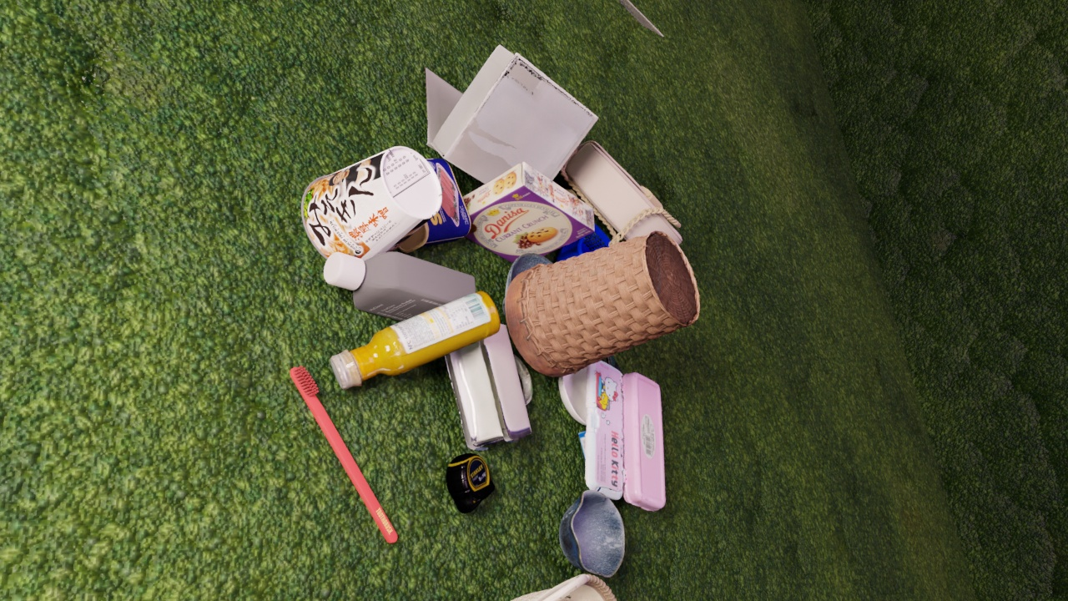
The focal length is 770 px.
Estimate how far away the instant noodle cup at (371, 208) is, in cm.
86.9
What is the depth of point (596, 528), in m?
0.983
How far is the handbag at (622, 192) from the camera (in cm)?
125.3
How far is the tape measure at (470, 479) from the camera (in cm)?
89.8
